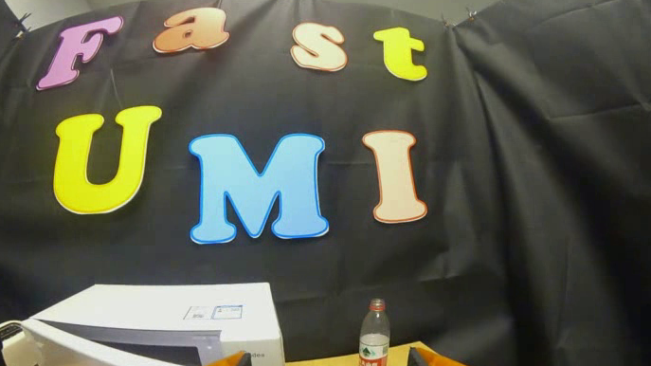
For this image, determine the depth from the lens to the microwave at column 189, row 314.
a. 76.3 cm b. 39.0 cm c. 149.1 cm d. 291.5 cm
b.
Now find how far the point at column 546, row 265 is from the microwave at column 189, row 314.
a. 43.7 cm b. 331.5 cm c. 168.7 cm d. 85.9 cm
d.
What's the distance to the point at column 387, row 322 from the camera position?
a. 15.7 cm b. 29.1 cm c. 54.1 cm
c.
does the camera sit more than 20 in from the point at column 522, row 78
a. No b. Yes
b.
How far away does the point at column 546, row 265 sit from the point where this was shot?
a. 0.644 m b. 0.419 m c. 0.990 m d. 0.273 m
a.
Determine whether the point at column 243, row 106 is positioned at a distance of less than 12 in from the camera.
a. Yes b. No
b.
